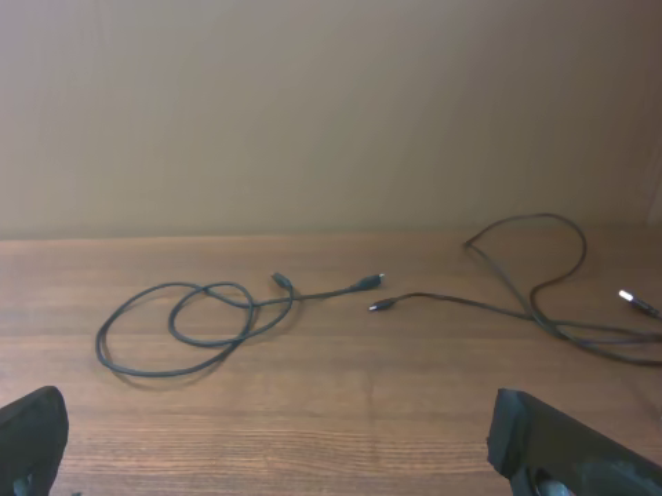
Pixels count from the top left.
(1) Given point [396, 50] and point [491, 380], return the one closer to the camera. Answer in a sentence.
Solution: For point [396, 50] versus point [491, 380], closer to the camera is point [491, 380].
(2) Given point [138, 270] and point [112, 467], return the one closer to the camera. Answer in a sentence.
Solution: For point [138, 270] versus point [112, 467], closer to the camera is point [112, 467].
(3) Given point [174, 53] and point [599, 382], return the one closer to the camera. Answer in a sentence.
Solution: For point [174, 53] versus point [599, 382], closer to the camera is point [599, 382].
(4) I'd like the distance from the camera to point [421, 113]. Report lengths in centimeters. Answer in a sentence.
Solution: From the lens, point [421, 113] is about 58.7 cm away.
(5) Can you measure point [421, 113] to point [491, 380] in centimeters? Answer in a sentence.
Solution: The direct distance between point [421, 113] and point [491, 380] works out to 35.2 cm.
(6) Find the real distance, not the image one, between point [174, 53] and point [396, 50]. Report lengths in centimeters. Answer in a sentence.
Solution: A straight line from point [174, 53] to point [396, 50] would be 27.0 cm long.
